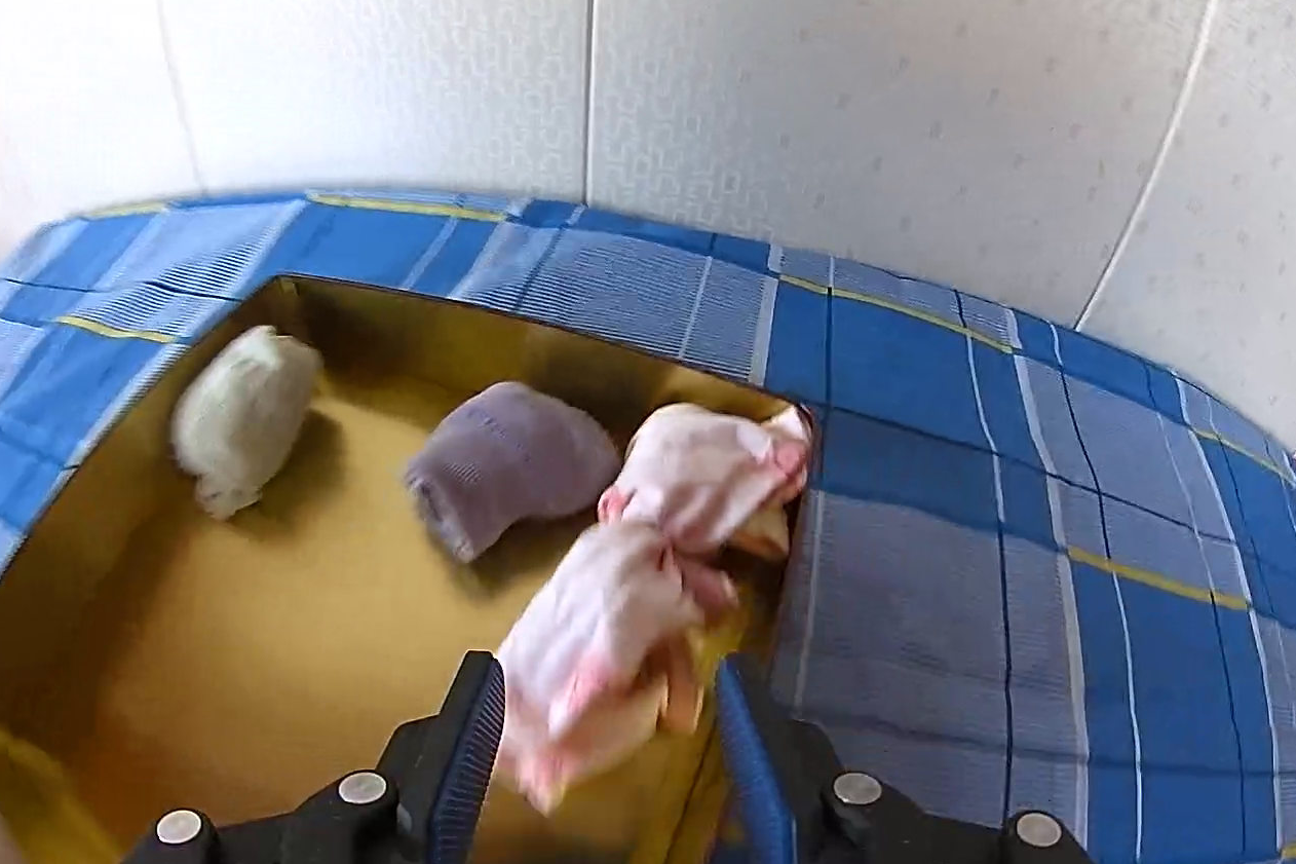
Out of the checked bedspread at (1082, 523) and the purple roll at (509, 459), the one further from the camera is the checked bedspread.
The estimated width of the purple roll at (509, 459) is 5.4 cm.
